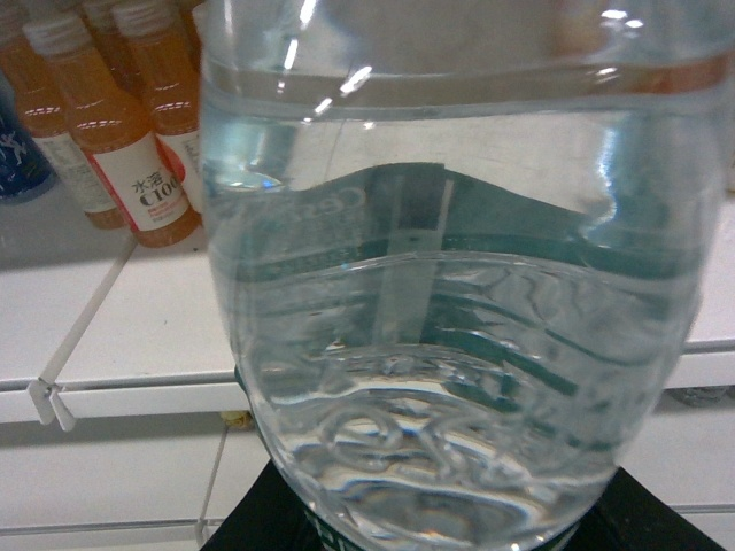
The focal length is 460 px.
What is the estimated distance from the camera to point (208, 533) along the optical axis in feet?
1.78

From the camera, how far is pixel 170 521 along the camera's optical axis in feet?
1.80

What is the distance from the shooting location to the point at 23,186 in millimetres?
544

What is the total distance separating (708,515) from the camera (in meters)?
0.50

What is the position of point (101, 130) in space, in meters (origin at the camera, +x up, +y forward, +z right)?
(0.127, 0.369, -0.224)

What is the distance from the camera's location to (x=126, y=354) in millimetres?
358

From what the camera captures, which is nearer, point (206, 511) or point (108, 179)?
point (108, 179)

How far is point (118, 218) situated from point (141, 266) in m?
0.08

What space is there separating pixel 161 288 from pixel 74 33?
20.5 centimetres

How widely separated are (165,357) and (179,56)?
237mm

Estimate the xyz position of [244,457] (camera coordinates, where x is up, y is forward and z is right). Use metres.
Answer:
(-0.223, 0.595, -0.173)

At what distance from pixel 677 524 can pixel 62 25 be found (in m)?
0.44

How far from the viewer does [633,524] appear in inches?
2.51

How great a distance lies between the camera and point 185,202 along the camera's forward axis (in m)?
0.44

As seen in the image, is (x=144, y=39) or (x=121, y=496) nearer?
(x=144, y=39)

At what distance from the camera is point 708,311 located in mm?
308

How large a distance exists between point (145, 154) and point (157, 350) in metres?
0.17

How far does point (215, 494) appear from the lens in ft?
1.85

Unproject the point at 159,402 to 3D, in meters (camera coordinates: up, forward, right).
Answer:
(-0.088, 0.344, -0.164)

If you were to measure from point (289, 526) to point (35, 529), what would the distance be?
2.285 ft

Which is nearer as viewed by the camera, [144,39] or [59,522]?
[144,39]
